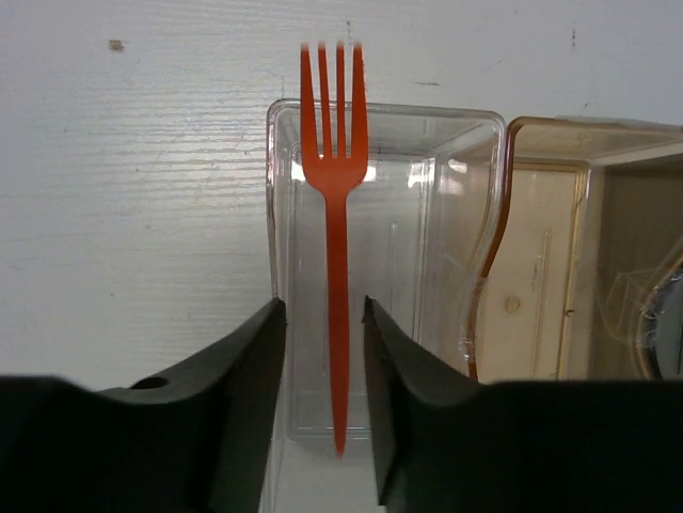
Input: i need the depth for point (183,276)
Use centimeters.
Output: About 20.3 cm.
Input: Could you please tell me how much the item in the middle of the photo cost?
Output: I'm sorry, but I can't tell its price from the photo.
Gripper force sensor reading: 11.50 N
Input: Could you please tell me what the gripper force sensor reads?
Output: 11.50 N
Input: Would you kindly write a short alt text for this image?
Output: Orange-red fork over a clear container, with dark gripper fingers below.
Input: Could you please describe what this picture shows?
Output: An orange-red fork is seen above a clear container on a pale surface, with a brownish see-through container to the right and dark gripper fingers at the bottom.
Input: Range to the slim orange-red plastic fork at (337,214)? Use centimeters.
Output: About 14.2 cm.
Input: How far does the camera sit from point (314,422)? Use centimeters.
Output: About 21.8 cm.
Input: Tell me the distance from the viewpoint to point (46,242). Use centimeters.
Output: About 19.5 cm.
